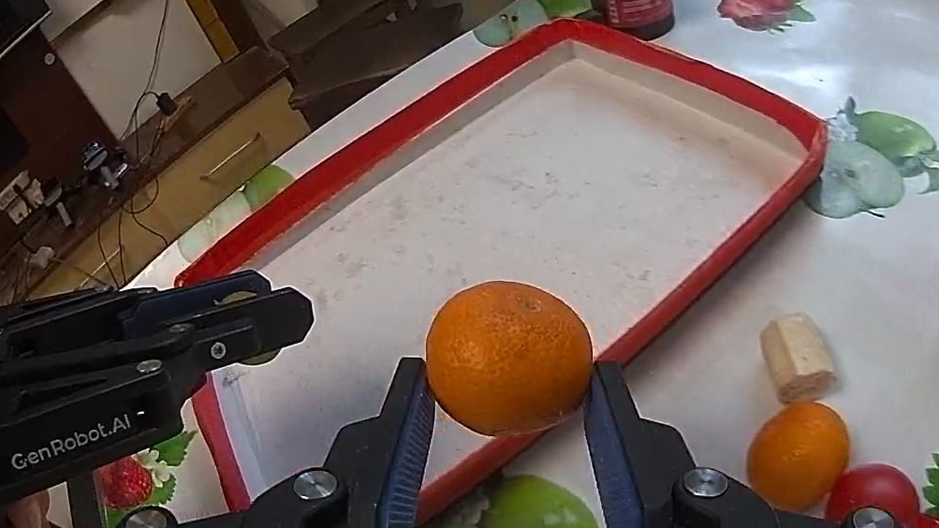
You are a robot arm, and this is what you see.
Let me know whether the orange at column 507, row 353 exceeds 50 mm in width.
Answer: no
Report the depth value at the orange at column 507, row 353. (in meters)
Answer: 0.108 m from the camera.
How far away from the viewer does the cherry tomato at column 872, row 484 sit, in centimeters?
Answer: About 13.3 cm.
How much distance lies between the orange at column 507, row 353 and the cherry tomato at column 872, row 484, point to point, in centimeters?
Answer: Straight line: 12.3 cm.
